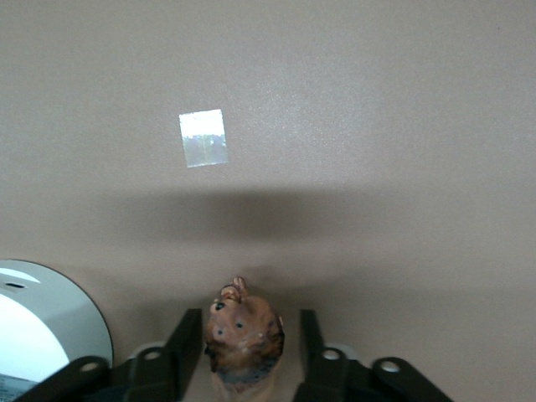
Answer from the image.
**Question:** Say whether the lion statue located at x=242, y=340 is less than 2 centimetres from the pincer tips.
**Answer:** No

